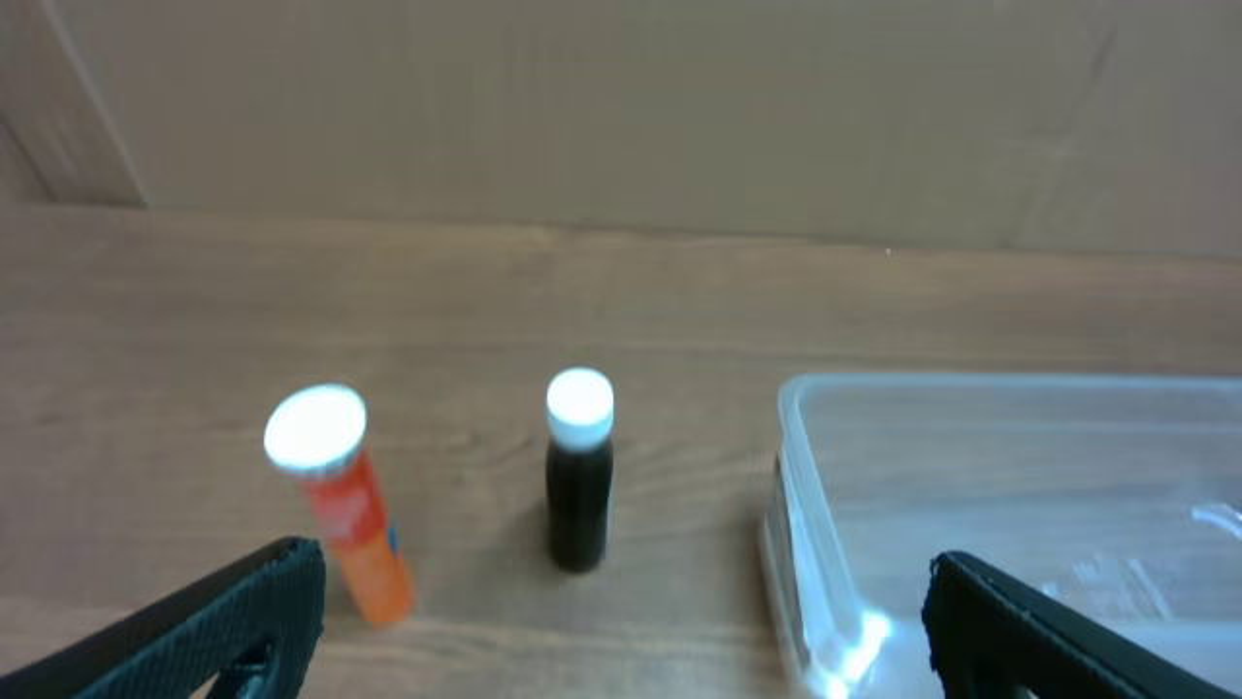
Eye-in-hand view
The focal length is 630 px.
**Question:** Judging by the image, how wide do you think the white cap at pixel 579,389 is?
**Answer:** roughly 2.7 cm

